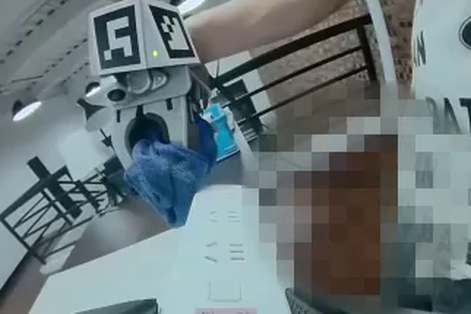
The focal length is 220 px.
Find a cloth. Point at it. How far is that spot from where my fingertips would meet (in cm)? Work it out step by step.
Where the fingertips would meet: pixel (231, 278), depth ≈ 11.0 cm
Cloth: pixel (167, 174), depth ≈ 19.5 cm
Forward = object depth - fingertip depth = 19.5 - 11.0 = 8.5 cm
Right of the fingertips ≈ -5.2 cm
Down from the fingertips ≈ -5.6 cm
Distance = √(forward² + right² + down²) = √(8.5² + (-5.2)² + (-5.6)²) = 11.4 cm
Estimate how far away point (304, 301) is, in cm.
8.8
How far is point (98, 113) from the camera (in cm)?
74.0
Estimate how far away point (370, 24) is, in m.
1.334
